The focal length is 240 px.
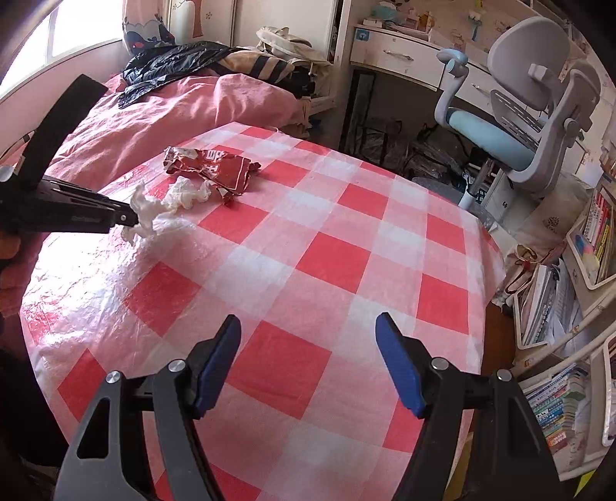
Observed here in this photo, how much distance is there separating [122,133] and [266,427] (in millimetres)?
473

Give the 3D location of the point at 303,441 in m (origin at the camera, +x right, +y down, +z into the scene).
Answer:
(-0.003, 0.111, 0.113)

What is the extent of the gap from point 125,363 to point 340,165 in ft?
1.156

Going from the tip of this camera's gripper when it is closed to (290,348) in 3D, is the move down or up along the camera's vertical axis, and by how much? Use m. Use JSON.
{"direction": "down", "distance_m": 0.025}

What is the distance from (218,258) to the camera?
0.199m

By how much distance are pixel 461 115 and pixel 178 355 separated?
2.526 feet

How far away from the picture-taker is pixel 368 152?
1.221 m

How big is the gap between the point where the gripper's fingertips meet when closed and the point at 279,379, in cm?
4.7

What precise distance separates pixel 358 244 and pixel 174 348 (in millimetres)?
187

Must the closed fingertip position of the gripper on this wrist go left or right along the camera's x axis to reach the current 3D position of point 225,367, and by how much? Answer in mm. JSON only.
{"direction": "left", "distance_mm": 35}

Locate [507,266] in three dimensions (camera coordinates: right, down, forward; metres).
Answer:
(0.714, 0.025, 0.624)

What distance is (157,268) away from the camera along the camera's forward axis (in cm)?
18.2

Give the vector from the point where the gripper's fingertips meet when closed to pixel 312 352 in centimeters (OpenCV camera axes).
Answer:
(0.2, 2.8, 2.6)

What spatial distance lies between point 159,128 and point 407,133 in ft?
4.489

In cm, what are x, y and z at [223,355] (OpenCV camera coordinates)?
(-3.4, 3.9, 8.7)

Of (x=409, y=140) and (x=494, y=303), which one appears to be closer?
(x=494, y=303)

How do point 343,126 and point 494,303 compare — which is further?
point 343,126

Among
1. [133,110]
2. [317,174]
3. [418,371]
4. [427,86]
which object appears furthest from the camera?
[427,86]

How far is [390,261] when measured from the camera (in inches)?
8.66

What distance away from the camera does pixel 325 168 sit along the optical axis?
321 mm

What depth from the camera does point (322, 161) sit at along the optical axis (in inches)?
13.14

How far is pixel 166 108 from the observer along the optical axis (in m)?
0.366

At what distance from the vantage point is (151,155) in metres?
0.308

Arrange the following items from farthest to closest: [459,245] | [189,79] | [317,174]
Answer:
[189,79]
[317,174]
[459,245]

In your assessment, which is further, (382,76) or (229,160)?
(382,76)

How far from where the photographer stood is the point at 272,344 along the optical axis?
0.156m

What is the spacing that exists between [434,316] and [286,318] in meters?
0.127
